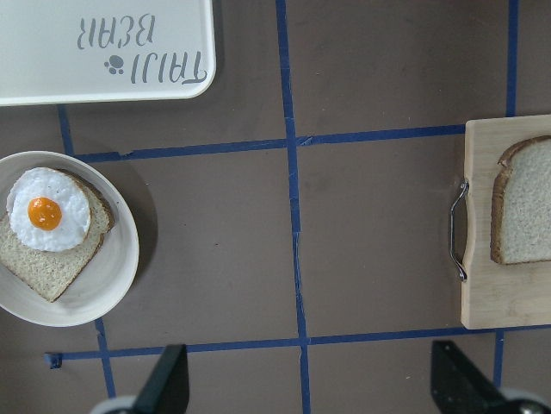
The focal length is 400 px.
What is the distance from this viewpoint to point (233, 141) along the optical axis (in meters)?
0.438

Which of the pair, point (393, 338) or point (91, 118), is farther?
point (393, 338)

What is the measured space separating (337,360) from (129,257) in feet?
0.907

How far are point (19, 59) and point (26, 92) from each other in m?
0.034

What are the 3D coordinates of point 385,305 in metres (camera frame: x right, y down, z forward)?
(0.128, 0.117, 0.476)

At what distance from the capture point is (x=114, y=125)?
436 millimetres

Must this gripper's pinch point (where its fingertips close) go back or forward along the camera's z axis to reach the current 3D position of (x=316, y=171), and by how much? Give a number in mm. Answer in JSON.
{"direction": "forward", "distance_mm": 283}

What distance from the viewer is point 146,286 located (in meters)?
0.474

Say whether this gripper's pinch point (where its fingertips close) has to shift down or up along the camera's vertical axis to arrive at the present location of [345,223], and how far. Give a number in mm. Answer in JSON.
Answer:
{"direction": "up", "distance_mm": 39}

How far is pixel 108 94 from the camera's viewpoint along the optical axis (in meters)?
0.427

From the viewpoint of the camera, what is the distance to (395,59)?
1.373 feet

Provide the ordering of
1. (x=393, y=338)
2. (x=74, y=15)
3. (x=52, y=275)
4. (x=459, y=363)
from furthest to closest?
(x=393, y=338)
(x=52, y=275)
(x=74, y=15)
(x=459, y=363)

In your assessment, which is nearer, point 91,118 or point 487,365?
point 91,118

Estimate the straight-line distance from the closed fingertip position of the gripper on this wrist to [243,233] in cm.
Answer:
30.5

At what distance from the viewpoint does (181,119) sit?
0.433 m

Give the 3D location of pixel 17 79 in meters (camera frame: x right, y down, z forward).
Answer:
(-0.277, -0.136, 0.425)

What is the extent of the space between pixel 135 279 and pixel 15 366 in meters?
0.200

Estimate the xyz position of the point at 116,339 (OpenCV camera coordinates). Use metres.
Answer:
(-0.196, 0.162, 0.489)

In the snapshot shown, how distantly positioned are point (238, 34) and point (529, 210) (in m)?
0.357

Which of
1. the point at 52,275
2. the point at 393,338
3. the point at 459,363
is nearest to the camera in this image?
the point at 459,363

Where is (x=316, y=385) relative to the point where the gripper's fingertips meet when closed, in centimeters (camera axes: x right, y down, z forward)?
(3.7, 16.5, 33.8)

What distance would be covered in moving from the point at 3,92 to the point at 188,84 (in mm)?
200

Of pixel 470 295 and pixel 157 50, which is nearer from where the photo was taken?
pixel 157 50

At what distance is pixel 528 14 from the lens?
1.338ft

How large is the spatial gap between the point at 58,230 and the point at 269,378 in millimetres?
301

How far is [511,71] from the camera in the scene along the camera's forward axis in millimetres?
420

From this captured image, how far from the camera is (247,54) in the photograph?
16.49 inches
